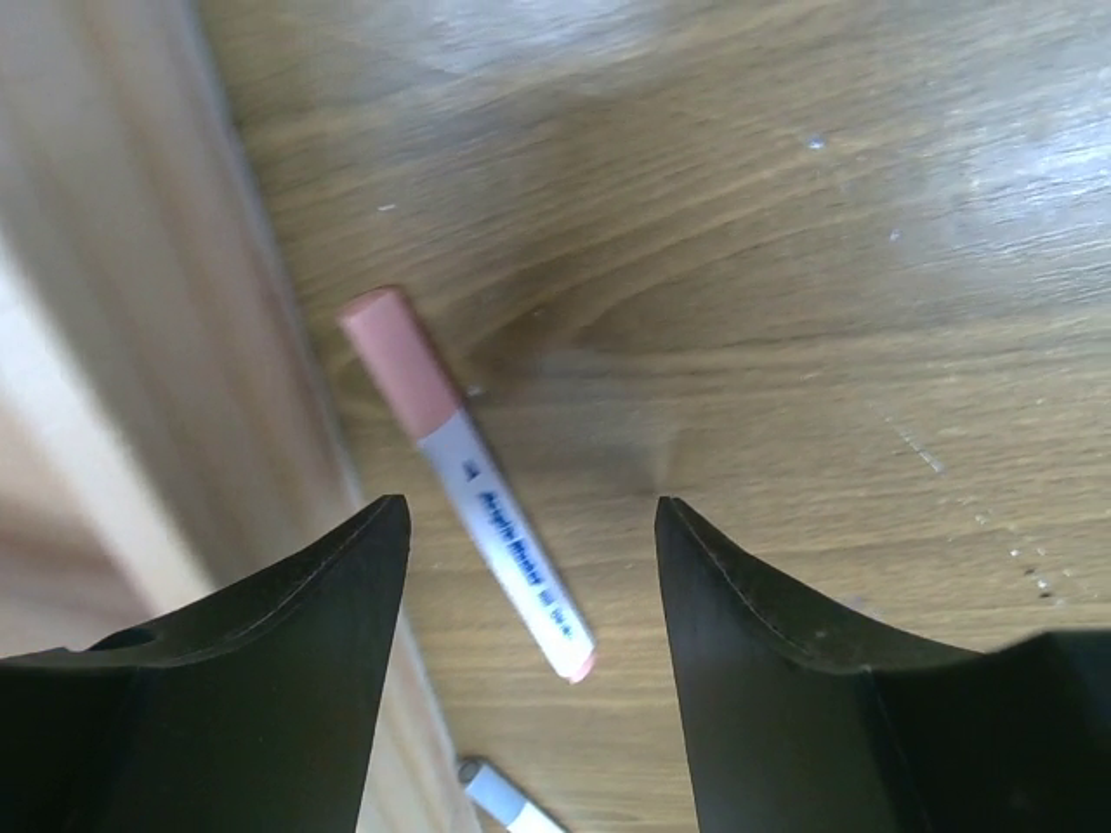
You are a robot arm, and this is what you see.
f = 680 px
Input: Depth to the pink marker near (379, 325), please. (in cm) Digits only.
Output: 13.6
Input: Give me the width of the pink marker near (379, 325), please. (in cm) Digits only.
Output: 1.2
